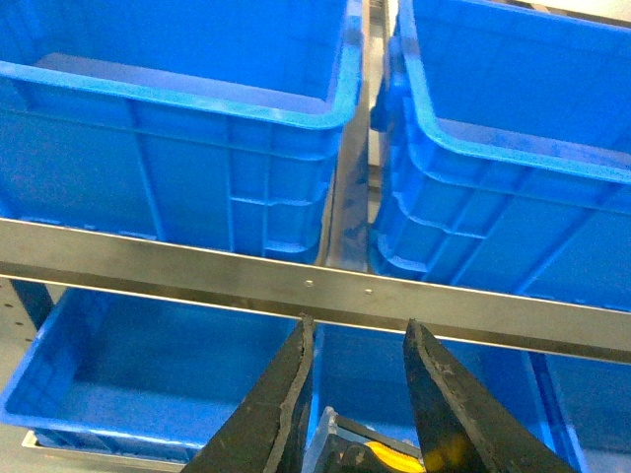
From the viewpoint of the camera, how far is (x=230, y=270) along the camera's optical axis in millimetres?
364

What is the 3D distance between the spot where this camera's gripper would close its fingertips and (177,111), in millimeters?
210

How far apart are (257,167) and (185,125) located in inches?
2.12

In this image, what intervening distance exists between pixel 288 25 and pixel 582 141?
1.493 ft

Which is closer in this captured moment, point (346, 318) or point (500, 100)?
point (346, 318)

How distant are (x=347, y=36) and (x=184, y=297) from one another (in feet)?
0.943

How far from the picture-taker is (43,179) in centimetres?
30.8

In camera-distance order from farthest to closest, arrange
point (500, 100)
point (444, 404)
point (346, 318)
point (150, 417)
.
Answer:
1. point (150, 417)
2. point (500, 100)
3. point (346, 318)
4. point (444, 404)

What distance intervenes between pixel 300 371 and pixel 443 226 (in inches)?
10.12

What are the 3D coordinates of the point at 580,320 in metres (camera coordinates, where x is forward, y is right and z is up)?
(0.381, 0.248, -0.070)

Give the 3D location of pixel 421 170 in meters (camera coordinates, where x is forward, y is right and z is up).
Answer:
(0.279, 0.070, 0.054)

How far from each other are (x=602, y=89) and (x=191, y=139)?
550 millimetres

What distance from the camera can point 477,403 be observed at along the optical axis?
0.234 feet

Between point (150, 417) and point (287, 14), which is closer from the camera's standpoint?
point (287, 14)

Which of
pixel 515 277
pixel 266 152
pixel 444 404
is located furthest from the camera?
pixel 515 277

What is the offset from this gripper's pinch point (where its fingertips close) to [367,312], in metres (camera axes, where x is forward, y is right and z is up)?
(0.297, 0.036, -0.042)

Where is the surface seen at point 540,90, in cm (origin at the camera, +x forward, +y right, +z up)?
(53.7, 29.7, 21.5)

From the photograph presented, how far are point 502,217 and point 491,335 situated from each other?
169 millimetres

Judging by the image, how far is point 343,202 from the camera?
0.400 metres

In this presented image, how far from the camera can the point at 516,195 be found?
0.919ft

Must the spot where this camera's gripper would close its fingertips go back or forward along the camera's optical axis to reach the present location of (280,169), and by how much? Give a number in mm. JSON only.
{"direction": "forward", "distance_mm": 180}

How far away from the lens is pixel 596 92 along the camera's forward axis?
0.531 meters

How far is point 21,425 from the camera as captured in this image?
0.564 m

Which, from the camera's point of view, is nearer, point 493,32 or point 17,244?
point 17,244

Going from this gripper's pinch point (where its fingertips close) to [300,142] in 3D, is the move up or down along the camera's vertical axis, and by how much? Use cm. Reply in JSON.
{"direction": "up", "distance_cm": 9.2}

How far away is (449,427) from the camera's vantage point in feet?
0.242

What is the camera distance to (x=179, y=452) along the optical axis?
64.0cm
